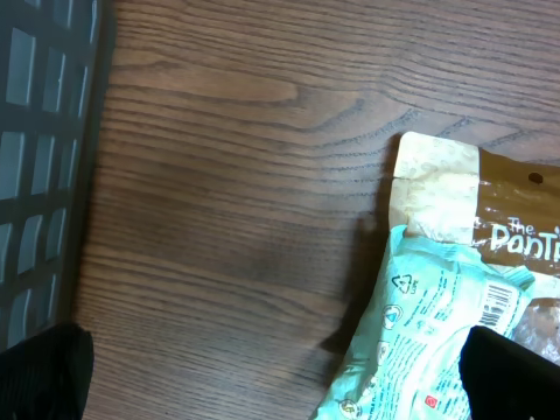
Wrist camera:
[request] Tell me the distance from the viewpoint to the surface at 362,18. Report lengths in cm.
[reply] 22.0 centimetres
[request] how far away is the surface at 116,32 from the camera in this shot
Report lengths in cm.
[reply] 22.7 centimetres
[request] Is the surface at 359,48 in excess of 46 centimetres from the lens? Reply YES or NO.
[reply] NO
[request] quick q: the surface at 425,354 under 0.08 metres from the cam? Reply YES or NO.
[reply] NO
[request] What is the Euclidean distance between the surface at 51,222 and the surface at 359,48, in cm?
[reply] 19.3 centimetres
